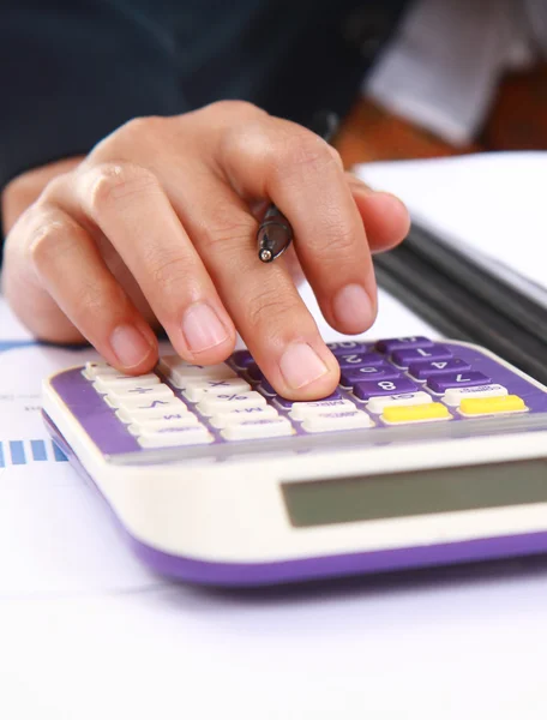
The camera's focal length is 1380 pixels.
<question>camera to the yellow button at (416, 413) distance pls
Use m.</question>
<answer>0.343 m</answer>
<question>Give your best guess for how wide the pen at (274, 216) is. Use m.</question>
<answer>0.009 m</answer>
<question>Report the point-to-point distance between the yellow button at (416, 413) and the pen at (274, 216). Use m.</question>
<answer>0.089 m</answer>
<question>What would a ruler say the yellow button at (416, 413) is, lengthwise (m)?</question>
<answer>0.017 m</answer>
